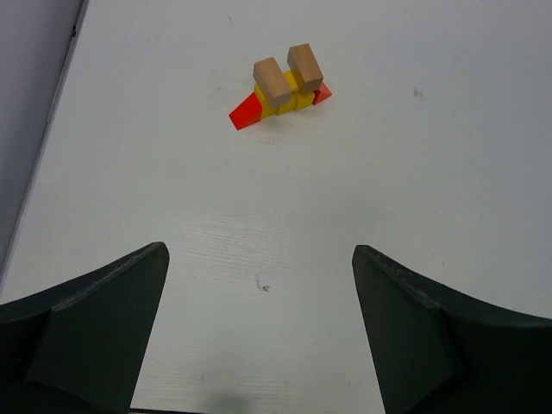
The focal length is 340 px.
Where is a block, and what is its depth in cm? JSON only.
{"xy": [302, 60], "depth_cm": 38.9}
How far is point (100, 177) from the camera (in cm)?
40.4
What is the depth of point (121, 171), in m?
0.408
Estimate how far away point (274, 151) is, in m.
0.437
